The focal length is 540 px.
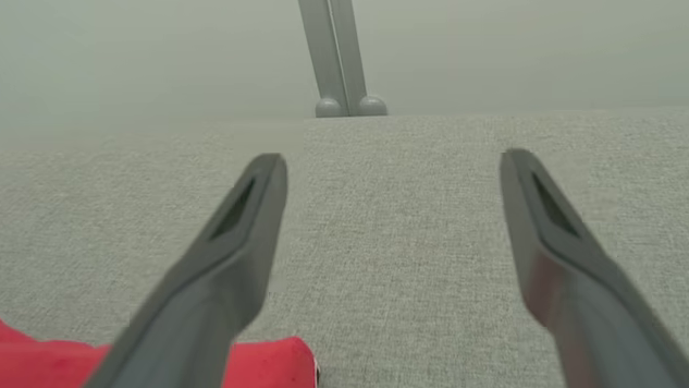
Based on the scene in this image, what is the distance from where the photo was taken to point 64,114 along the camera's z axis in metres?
0.939

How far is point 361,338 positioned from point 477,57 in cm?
52.7

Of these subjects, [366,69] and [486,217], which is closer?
[486,217]

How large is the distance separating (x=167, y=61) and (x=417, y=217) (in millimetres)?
631

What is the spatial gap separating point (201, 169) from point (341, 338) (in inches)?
8.10

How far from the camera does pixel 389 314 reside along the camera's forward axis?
10.47 inches

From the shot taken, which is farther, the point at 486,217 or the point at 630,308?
the point at 486,217

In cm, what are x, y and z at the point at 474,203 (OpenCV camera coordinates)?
(7.8, 0.5, 32.1)

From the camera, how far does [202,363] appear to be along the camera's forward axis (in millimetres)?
75

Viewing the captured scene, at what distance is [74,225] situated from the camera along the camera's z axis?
0.376m

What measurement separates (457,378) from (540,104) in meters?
0.555

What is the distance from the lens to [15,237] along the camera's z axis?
37.8 cm

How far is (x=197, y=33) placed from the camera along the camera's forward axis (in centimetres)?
77.6

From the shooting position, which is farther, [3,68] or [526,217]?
[3,68]

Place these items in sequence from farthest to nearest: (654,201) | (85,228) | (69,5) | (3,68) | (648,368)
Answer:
(3,68) > (69,5) > (85,228) > (654,201) > (648,368)

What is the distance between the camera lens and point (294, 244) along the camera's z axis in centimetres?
31.8

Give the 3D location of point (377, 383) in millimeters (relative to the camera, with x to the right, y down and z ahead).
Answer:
(14, 79, 238)

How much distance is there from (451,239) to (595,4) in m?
0.470

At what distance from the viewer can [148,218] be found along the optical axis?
1.209 feet

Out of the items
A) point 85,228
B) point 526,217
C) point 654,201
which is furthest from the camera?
point 85,228

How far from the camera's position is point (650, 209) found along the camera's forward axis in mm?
292

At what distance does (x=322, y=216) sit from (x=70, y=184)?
219mm

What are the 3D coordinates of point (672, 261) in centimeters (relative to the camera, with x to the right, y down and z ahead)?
(16.2, 3.3, 26.1)
